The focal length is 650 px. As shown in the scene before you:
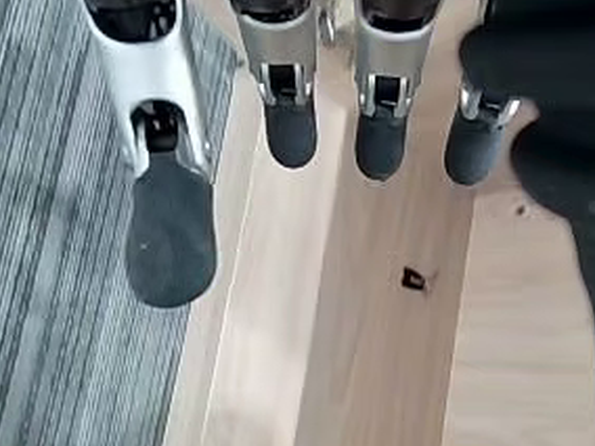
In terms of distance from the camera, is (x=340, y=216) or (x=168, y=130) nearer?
(x=168, y=130)

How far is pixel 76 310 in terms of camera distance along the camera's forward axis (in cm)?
56.6

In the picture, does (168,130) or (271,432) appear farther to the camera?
(271,432)

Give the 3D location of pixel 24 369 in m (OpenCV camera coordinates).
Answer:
(-0.221, 0.120, 0.533)

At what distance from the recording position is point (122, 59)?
0.390 ft

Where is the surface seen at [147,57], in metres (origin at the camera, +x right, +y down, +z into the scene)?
(-0.025, -0.028, 0.119)

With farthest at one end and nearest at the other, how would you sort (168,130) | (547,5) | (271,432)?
(271,432) → (168,130) → (547,5)

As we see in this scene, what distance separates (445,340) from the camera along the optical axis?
0.731 meters

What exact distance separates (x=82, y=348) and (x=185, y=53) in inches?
19.30

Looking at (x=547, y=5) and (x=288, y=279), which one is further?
(x=288, y=279)

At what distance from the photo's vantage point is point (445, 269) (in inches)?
29.25

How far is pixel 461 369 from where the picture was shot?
28.73 inches

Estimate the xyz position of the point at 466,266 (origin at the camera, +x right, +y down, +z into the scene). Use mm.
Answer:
(202, 53, 772)

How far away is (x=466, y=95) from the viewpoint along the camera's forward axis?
0.510 ft

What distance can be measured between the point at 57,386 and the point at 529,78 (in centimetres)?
55.4

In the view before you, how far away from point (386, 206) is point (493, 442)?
0.279 m

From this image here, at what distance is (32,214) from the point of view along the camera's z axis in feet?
1.833

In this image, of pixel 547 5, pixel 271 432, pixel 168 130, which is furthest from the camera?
pixel 271 432

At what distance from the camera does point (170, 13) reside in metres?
0.118

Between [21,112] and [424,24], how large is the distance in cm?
49.2

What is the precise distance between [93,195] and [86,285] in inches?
3.12

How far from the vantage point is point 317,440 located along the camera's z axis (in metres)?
0.600

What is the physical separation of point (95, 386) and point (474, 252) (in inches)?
17.92
